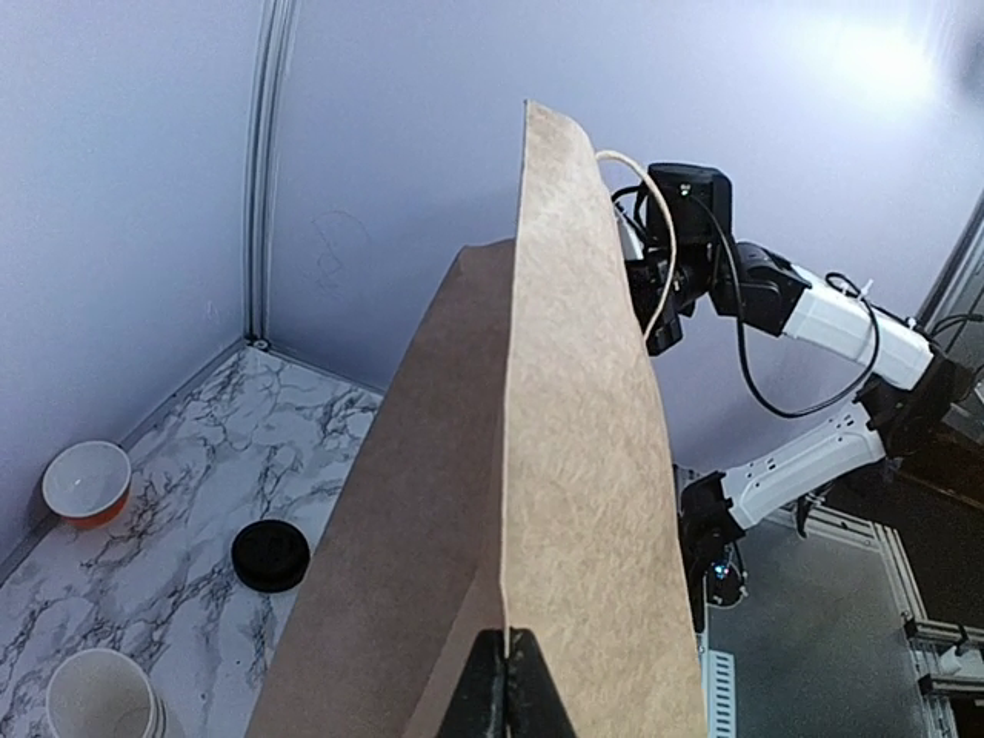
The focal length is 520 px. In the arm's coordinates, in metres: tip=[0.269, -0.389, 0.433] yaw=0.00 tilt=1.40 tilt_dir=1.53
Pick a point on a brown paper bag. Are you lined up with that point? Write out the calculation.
Brown paper bag: at (538, 552)
Going straight down, the gripper lands at: (506, 649)
Offset right in the image ~ 0.003 m
Offset up in the image ~ 0.015 m
Image right, in the arm's axes = (cos(yaw), sin(yaw)) = (cos(0.00), sin(0.00)) = (1.000, 0.000)
Image up, in the arm's axes = (-sin(yaw), cos(yaw)) = (0.000, 1.000)
Move = offset right * image right + offset up * image up = 0.003 * (1.000, 0.000) + 0.015 * (0.000, 1.000) = (0.003, 0.015) m
New position = tip + move = (0.269, -0.389) + (0.003, 0.015) = (0.272, -0.374) m
Length of the move = sqrt(0.003**2 + 0.015**2) = 0.015 m
Lined up (within 0.02 m)? 0.015 < 0.02, so yes
